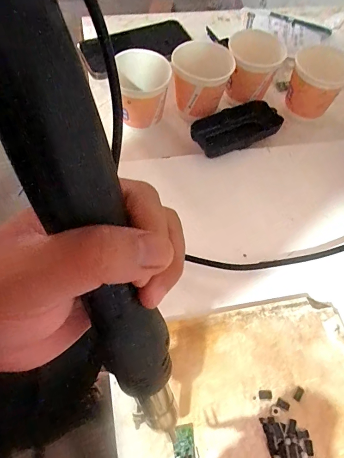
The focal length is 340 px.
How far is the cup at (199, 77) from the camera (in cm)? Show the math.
Endpoints: (191, 40), (190, 122)
True size ≈ 10.1 cm
Size in the image = √((191 - 190)² + (122 - 40)²) = 82 px
Depth = focal length × true size / size in the image = 340 × 10.1 / 82 = 41.9 cm
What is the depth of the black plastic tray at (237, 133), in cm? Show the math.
Endpoints: (193, 141), (279, 115)
True size ≈ 11.0 cm
Size in the image = √((279 - 193)² + (141 - 115)²) = 90 px
Depth = focal length × true size / size in the image = 340 × 11.0 / 90 = 41.6 cm
